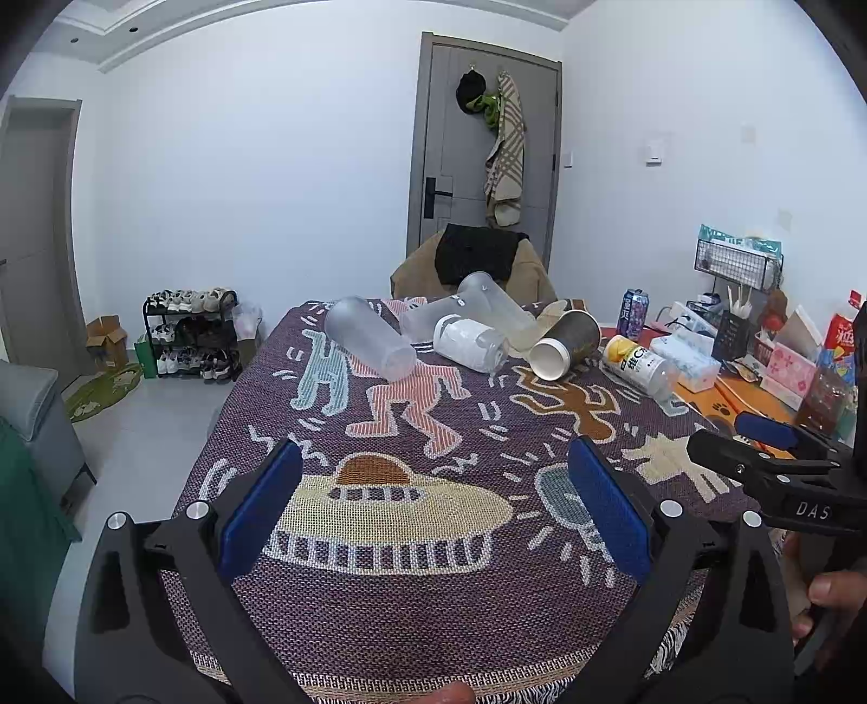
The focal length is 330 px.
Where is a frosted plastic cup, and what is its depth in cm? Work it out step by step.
Pixel: (353, 326)
Edges: (357, 358), (385, 321)
Apparent span = sqrt((385 - 357)**2 + (358 - 321)**2) = 46 px
Actual span ~ 6.7 cm
Depth = focal length * actual span / apparent span = 330 * 6.7 / 46 = 48.1 cm
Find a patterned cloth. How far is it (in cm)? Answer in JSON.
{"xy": [434, 548], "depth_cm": 22.5}
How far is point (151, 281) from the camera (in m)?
1.564
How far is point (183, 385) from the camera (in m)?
1.646
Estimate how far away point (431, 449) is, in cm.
33.3
